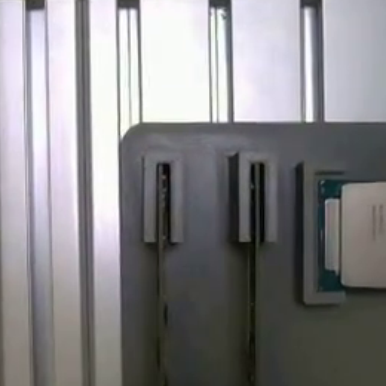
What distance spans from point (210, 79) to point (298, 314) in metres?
0.107

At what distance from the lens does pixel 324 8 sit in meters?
0.266

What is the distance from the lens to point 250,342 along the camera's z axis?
0.799 feet

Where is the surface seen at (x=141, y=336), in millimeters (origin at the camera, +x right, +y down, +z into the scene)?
(-22, 61, 244)

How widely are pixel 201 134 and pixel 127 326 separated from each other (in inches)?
3.42

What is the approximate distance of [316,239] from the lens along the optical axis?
0.792 ft

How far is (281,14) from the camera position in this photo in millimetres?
264

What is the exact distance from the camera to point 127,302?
244 millimetres

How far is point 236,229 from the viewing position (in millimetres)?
233

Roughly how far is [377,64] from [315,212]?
0.075 m

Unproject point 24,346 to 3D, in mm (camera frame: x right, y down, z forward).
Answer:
(-73, 66, 243)

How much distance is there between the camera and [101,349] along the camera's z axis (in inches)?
9.65

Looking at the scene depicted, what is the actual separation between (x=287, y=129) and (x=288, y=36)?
4.2cm

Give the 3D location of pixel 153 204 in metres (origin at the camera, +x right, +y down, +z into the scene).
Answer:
(-0.016, 0.005, 0.227)

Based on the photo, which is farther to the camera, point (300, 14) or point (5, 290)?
point (300, 14)

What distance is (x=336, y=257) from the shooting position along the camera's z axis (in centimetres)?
23.9

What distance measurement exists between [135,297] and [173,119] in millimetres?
78

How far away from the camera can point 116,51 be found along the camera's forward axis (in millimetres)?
256

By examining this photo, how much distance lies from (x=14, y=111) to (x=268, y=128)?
0.109 meters

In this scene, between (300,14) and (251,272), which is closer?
(251,272)
